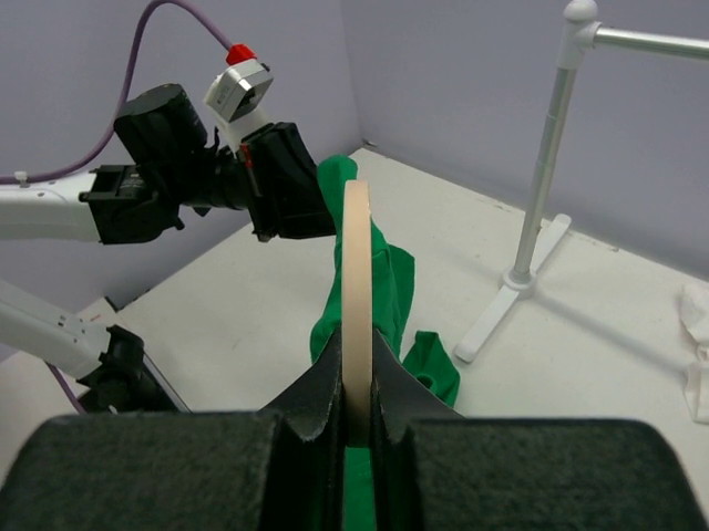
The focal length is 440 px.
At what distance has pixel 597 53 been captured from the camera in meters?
0.652

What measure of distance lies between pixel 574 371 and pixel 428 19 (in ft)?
2.239

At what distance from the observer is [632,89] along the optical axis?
64.6 cm

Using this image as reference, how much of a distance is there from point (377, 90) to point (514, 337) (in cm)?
67.7

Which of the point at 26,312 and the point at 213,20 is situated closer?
the point at 26,312

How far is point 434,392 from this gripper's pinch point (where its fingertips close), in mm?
513

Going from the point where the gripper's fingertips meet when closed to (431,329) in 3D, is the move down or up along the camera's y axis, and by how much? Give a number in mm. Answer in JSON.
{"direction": "down", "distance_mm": 75}

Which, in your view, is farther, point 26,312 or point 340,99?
point 340,99

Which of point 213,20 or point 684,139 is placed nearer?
point 684,139

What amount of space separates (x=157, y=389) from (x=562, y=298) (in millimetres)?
671

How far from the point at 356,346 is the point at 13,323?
0.545 metres

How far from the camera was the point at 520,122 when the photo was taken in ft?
2.668

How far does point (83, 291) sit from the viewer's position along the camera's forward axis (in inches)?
33.11

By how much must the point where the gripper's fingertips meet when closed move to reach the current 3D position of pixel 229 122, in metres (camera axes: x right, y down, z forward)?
(-0.109, -0.142, 0.210)

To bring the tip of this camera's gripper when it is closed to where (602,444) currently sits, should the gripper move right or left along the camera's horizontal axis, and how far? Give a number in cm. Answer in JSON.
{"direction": "right", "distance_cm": 2.0}

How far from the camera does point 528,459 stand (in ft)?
0.105

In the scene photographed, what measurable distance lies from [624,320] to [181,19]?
2.929ft

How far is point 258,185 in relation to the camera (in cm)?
38.7

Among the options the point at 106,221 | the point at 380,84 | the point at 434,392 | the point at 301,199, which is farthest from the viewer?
the point at 380,84

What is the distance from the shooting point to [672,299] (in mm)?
686

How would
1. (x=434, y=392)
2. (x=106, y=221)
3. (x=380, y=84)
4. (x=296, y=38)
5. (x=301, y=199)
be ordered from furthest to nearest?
(x=380, y=84)
(x=296, y=38)
(x=434, y=392)
(x=106, y=221)
(x=301, y=199)

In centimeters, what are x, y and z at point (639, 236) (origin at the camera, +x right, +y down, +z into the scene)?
(49.6, -6.5, 77.4)

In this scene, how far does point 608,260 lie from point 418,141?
505mm

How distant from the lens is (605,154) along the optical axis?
0.735m

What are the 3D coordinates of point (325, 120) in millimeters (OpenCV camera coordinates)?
(-95, -378, 1078)

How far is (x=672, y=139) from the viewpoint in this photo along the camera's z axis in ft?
2.127

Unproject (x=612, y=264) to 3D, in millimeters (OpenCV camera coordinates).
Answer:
(433, -13, 752)
